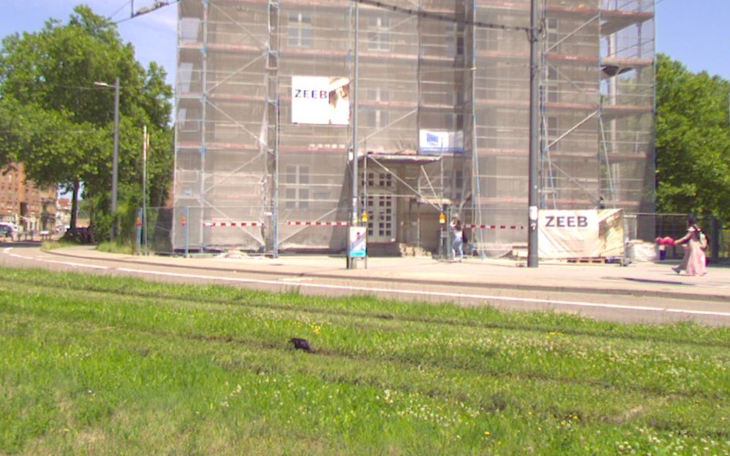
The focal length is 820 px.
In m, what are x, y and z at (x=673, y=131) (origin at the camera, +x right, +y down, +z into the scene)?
(23.52, -7.29, 64.31)

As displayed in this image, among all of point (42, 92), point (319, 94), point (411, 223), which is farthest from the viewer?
point (42, 92)

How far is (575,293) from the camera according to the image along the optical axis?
18046mm

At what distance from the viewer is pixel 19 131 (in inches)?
2076

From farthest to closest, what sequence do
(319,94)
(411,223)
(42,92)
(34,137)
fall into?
(42,92)
(34,137)
(411,223)
(319,94)

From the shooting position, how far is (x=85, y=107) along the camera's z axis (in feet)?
193

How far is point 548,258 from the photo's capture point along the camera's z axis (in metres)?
30.7

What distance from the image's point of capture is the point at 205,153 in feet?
109

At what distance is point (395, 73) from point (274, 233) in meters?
9.08

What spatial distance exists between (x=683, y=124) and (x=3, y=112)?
47863 mm

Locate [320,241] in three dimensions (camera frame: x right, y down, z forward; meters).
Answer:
(-1.96, 0.57, 35.63)

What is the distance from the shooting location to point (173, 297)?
16563 mm

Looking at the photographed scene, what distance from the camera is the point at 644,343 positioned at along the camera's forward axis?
35.5 ft

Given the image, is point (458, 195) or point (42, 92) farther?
point (42, 92)

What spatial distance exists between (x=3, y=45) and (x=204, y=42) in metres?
33.4

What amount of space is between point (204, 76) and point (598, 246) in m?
16.7

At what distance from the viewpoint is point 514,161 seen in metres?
36.2

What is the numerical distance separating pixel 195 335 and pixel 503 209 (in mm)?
27060

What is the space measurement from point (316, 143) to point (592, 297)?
1986cm

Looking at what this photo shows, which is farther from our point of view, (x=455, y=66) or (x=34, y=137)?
(x=34, y=137)

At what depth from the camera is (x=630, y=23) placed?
120 ft

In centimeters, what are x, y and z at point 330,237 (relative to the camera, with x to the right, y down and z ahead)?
(-152, 37, 3567)

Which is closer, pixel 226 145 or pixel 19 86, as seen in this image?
pixel 226 145
